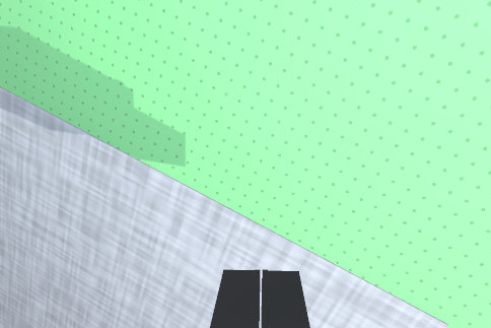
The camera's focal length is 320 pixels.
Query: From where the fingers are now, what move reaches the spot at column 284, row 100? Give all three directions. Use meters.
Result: 0.01 to the right, 0.07 up and 0.10 forward
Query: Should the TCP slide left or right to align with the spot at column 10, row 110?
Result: left
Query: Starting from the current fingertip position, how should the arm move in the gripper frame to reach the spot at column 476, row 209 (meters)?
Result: 0.12 to the right, 0.01 up and 0.07 forward
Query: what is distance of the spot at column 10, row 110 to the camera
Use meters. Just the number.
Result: 0.28
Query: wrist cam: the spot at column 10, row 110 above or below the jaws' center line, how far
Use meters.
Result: 0.06 up
